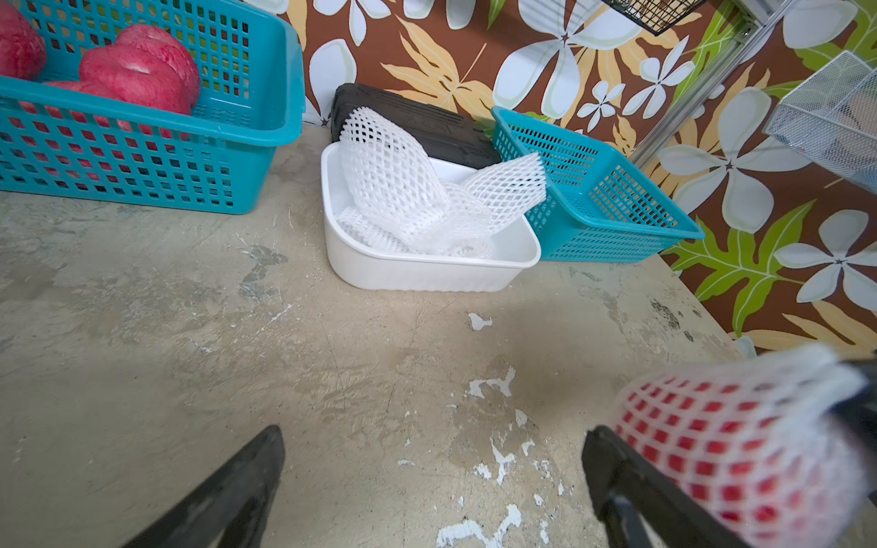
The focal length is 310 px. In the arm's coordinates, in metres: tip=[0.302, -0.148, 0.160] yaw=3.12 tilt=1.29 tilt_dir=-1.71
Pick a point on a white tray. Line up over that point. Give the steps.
White tray: at (370, 269)
Going straight down, the gripper lands at: (342, 527)
Offset right in the picture ≈ -0.021 m (measured parallel to the ground, though from here the point appears right of the landing spot)
Offset up in the picture ≈ 0.163 m
Picture right, in the arm's axes = (cos(yaw), sin(yaw)) = (cos(3.12), sin(3.12)) = (-1.000, 0.022)
Picture up, in the arm's axes = (-sin(yaw), cos(yaw)) = (-0.022, -1.000)
Move = offset right × picture right + offset up × picture up = -0.021 × (-1.000, 0.022) + 0.163 × (-0.022, -1.000) = (0.017, -0.163) m
Goal = tip + move = (0.302, -0.148) + (0.017, -0.163) = (0.319, -0.311) m
Distance to move = √(0.017² + (-0.163)²) = 0.164 m
Already lined up (within 0.02 m)? 0.164 ≥ 0.02, so no
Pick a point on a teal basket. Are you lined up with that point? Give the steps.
Teal basket: at (89, 147)
Going straight down, the gripper lands at: (342, 527)
Offset right in the picture ≈ -0.224 m
Offset up in the picture ≈ 0.173 m
Picture right, in the arm's axes = (cos(yaw), sin(yaw)) = (cos(3.12), sin(3.12)) = (-1.000, 0.022)
Picture up, in the arm's axes = (-sin(yaw), cos(yaw)) = (-0.022, -1.000)
Move = offset right × picture right + offset up × picture up = -0.224 × (-1.000, 0.022) + 0.173 × (-0.022, -1.000) = (0.220, -0.178) m
Goal = tip + move = (0.302, -0.148) + (0.220, -0.178) = (0.522, -0.326) m
Distance to move = √(0.220² + (-0.178)²) = 0.283 m
Lined up (within 0.02 m)? 0.283 ≥ 0.02, so no
